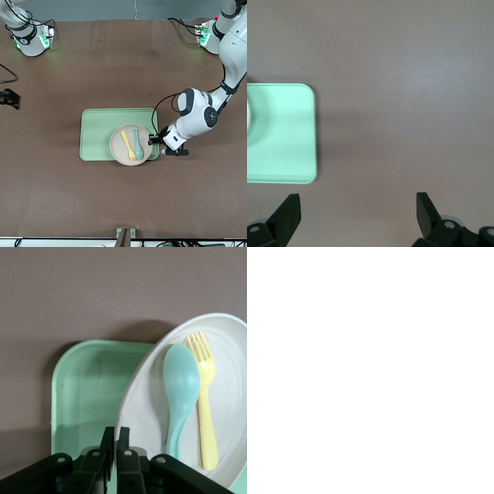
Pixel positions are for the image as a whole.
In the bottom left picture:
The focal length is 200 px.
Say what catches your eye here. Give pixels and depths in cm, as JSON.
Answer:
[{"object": "tilted plate", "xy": [241, 396], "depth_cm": 23.2}]

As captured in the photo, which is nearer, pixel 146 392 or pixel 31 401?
pixel 31 401

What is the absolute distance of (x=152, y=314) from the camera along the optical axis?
0.186m

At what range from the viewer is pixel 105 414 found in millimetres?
175

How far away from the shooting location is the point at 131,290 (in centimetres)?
17.3

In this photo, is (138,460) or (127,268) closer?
(138,460)

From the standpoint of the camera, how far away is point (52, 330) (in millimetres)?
149

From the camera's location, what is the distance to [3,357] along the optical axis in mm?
137

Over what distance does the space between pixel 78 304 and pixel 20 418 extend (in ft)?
0.312

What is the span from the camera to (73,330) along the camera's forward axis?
0.510 ft

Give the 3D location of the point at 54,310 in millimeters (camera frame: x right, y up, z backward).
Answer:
(-50, 44, -147)

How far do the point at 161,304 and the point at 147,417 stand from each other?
0.109 m

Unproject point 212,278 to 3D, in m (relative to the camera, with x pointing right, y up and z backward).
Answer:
(0.098, 0.100, -0.215)

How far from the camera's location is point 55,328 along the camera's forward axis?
0.149 m

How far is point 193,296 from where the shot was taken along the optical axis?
0.206m

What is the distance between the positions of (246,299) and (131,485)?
0.839 ft

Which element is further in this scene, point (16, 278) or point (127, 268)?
point (127, 268)

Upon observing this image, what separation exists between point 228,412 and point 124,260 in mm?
200
